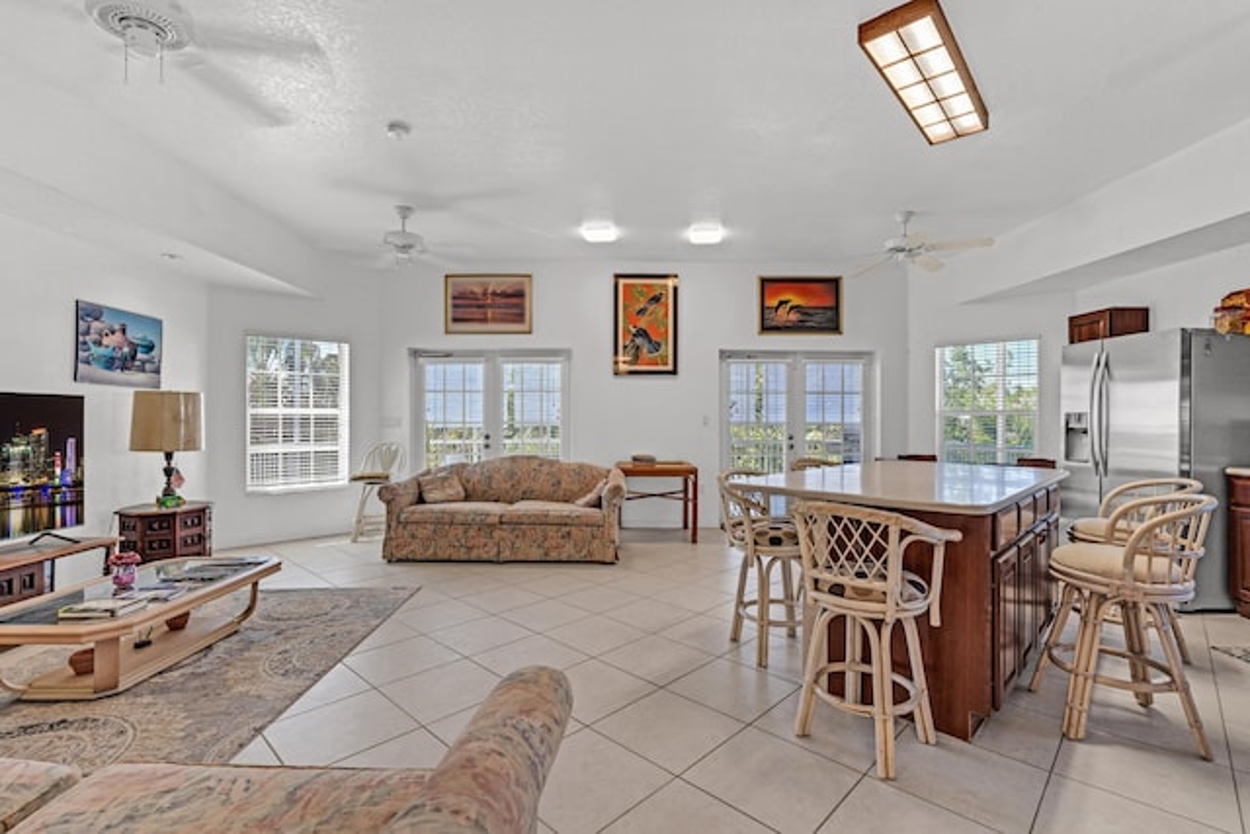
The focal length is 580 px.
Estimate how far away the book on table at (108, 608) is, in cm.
248.8
